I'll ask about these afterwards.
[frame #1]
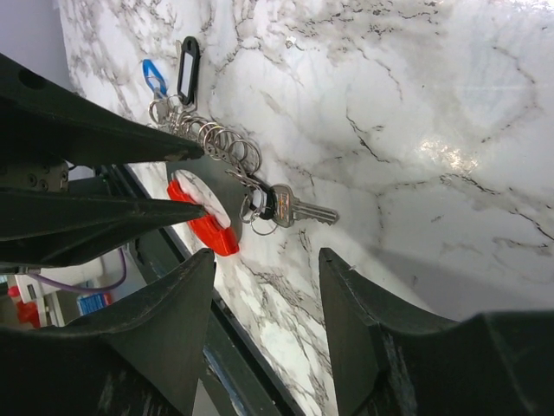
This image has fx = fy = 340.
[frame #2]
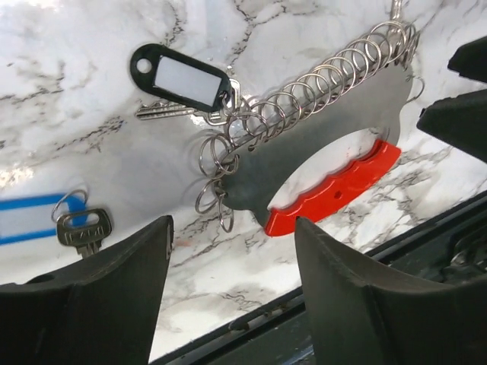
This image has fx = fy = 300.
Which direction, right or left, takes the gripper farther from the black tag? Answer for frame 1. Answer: right
